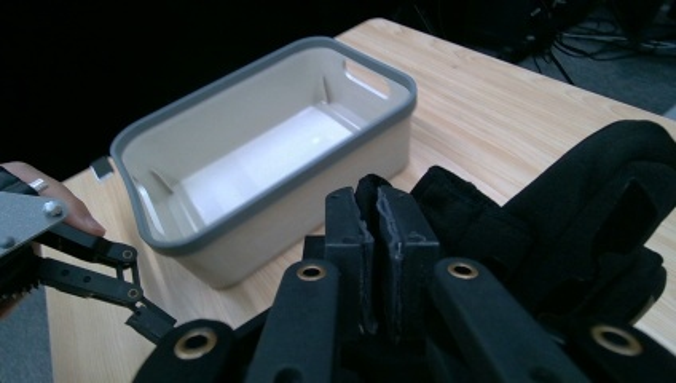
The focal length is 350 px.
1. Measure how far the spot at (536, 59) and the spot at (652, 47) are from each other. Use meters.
Roughly 0.421 meters.
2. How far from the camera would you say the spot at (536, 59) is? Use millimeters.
Roughly 1552 millimeters.
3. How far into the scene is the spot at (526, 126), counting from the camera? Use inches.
Roughly 14.8 inches.
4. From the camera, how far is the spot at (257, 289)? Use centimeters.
Roughly 30.6 centimeters.
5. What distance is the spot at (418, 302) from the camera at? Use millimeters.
Roughly 79 millimeters.
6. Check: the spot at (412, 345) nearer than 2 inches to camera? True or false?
False.
